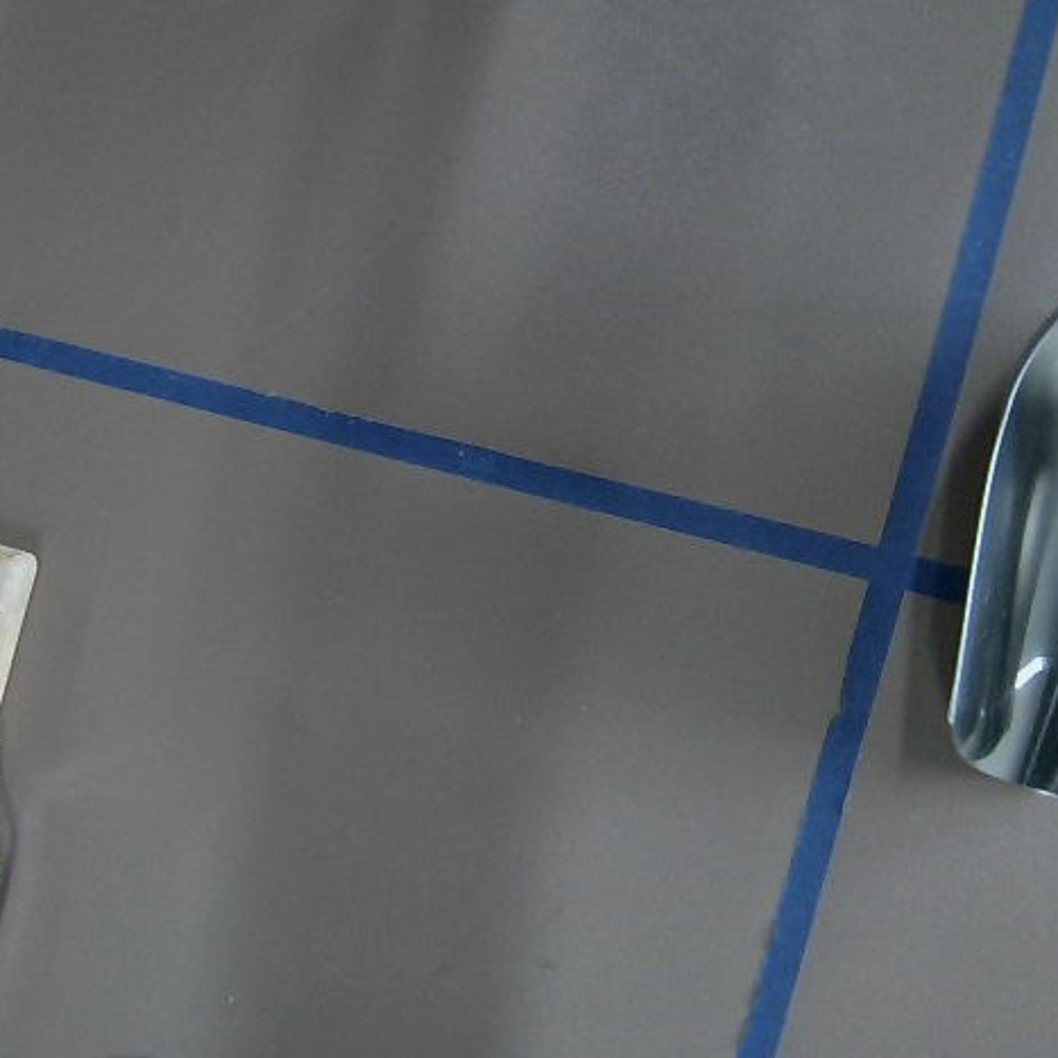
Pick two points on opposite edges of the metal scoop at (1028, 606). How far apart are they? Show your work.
Physical size ≈ 11.7 cm
Endpoints: (1028, 356), (1028, 785)
Size in the image = 785 - 356 = 429 px
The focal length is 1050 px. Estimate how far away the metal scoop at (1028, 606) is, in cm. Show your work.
Distance from the camera = focal length × physical size / size in the image = 1050 × 11.7 / 429 = 28.6 cm
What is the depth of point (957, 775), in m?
0.296
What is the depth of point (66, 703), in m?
0.337
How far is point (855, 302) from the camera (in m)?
0.303
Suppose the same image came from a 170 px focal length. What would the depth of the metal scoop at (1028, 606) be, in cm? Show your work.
Distance from the camera = focal length × physical size / size in the image = 170 × 11.7 / 429 = 4.6 cm
